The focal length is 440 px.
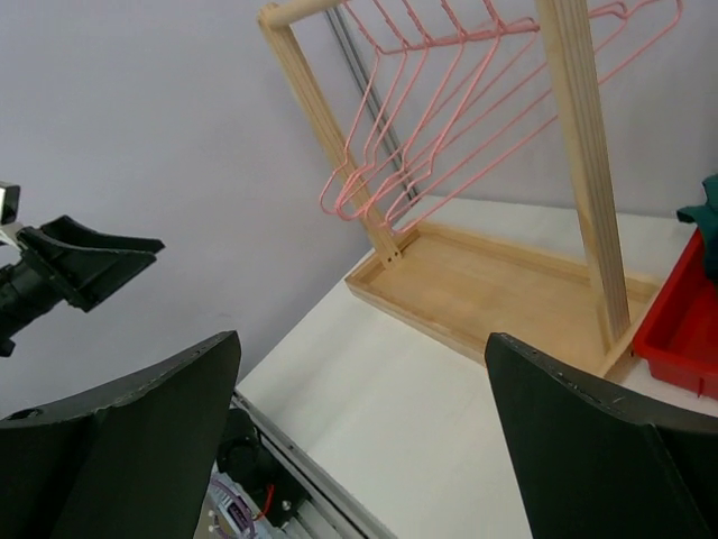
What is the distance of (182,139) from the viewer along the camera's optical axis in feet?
2.72

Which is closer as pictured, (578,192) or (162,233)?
(578,192)

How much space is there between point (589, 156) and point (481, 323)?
0.35m

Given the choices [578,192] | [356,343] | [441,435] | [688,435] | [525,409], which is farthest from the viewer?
[356,343]

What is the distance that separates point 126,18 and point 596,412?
89.0 cm

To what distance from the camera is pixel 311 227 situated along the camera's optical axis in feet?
3.54

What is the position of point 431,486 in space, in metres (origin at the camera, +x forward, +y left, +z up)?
(0.580, -0.096, -0.311)

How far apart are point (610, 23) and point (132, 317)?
0.97 metres

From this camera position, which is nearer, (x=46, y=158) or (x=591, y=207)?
(x=591, y=207)

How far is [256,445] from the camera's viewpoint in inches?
25.46

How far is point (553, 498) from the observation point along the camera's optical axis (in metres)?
0.10

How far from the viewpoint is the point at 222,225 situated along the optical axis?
923mm

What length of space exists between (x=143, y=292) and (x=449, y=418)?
0.62m

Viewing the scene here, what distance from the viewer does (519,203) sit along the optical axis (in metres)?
0.96

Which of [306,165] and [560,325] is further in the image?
[306,165]

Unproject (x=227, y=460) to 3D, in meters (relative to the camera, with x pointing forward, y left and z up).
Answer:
(0.609, 0.192, -0.289)

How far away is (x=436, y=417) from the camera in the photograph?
2.128 feet

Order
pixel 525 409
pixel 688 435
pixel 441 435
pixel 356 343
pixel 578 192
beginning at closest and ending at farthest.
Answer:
pixel 688 435
pixel 525 409
pixel 578 192
pixel 441 435
pixel 356 343

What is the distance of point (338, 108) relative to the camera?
104.5 centimetres

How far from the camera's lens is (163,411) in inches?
4.01

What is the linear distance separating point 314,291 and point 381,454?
559mm

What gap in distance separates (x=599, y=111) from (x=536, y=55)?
367 mm

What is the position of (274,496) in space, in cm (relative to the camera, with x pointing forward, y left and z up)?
(61.7, 12.6, -34.6)
